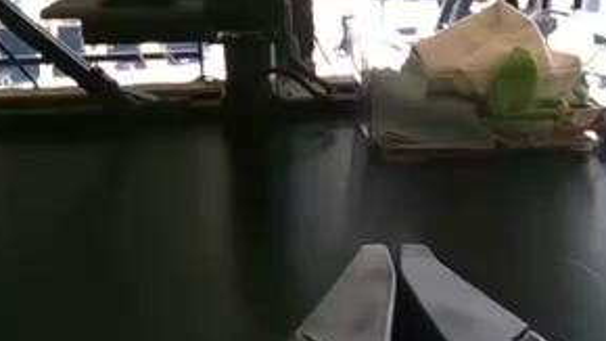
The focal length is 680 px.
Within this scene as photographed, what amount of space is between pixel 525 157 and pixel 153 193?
0.343 m

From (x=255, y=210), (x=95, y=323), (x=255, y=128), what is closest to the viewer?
(x=95, y=323)

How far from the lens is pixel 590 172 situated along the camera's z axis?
60.3cm

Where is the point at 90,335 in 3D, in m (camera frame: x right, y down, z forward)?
(-0.120, 0.094, 0.394)

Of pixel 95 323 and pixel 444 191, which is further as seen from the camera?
pixel 444 191

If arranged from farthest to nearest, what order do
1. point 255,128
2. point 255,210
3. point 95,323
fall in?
point 255,128, point 255,210, point 95,323

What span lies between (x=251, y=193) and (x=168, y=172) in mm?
92

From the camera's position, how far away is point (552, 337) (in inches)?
15.06

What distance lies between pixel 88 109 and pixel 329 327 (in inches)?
28.16

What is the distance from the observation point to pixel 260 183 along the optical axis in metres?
0.592

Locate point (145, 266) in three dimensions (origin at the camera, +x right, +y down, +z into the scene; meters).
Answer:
(-0.105, 0.064, 0.462)

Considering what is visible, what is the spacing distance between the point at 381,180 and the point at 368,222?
0.278 feet

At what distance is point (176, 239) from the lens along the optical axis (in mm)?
496

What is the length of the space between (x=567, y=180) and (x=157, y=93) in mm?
446

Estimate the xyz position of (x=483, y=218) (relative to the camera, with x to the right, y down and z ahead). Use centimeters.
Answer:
(14.0, 3.7, 52.1)

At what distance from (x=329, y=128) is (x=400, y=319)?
63.9cm

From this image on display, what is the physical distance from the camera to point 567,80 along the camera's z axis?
2.028 ft

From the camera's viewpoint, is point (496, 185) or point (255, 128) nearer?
point (496, 185)

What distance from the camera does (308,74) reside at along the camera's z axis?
772mm

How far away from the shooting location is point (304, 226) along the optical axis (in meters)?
0.514

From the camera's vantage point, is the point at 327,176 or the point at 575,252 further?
the point at 327,176

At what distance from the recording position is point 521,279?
44.0 cm

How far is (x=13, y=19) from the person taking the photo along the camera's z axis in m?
0.733
